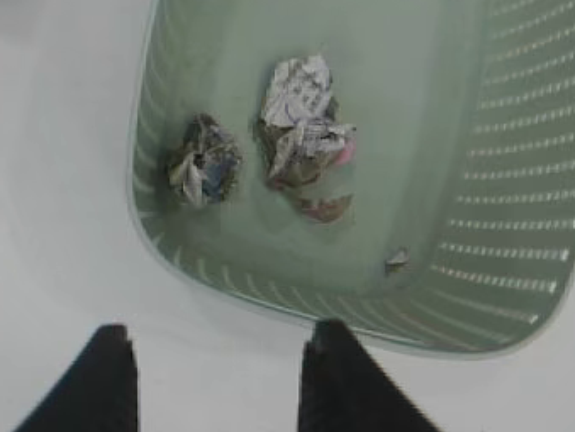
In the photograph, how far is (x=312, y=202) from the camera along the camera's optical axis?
333 mm

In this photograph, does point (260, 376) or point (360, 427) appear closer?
point (360, 427)

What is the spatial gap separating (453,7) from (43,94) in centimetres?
18.6

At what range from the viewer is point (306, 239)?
0.35m

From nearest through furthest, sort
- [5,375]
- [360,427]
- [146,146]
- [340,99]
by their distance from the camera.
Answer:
1. [360,427]
2. [146,146]
3. [5,375]
4. [340,99]

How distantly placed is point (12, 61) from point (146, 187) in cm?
9.6

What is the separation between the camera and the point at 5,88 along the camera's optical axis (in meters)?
0.33

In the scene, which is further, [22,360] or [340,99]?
[340,99]

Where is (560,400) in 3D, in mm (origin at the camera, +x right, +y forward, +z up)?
(117, 375, -79)

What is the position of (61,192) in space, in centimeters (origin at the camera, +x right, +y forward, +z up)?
(-9.2, 33.5, 1.0)

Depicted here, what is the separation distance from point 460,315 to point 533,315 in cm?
3.6

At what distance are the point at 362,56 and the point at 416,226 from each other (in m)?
0.08

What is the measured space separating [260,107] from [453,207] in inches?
3.65

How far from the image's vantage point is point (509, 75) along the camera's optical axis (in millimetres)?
356

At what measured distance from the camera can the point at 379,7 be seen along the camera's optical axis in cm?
37.1

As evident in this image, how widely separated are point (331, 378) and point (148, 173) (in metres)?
0.21

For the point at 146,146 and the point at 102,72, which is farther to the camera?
the point at 102,72

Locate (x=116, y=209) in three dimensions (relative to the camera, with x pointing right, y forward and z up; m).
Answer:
(-0.071, 0.339, 0.003)

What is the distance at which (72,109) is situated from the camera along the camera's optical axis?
13.34 inches

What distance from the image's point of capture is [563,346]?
14.86 inches

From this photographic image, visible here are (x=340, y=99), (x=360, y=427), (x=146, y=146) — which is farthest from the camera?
(x=340, y=99)

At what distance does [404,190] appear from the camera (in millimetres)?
366

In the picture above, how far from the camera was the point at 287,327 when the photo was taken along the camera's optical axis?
0.35m
